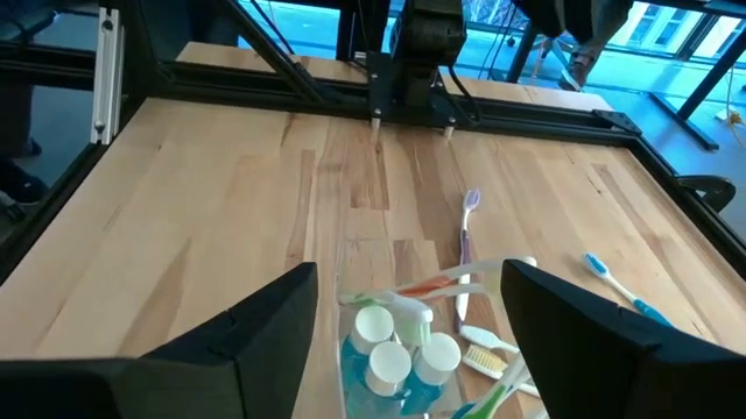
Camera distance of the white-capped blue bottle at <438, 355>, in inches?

8 in

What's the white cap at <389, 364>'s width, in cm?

2 cm

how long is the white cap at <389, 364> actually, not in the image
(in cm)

3 cm

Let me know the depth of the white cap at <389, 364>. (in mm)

198 mm

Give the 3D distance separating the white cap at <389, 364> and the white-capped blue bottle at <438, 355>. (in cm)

3 cm

